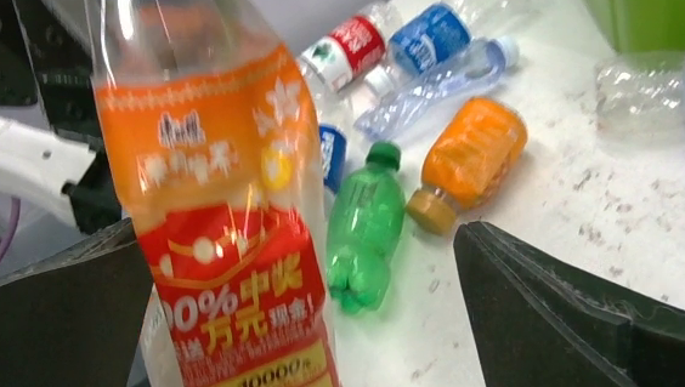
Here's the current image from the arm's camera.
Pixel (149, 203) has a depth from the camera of 0.099 m.
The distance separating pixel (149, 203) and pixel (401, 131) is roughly 0.456 m.
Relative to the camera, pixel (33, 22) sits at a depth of 0.190 m.
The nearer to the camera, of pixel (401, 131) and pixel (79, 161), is pixel (79, 161).
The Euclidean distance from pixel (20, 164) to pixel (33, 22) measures 0.287 m.
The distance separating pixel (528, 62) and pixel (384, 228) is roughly 0.261 m.
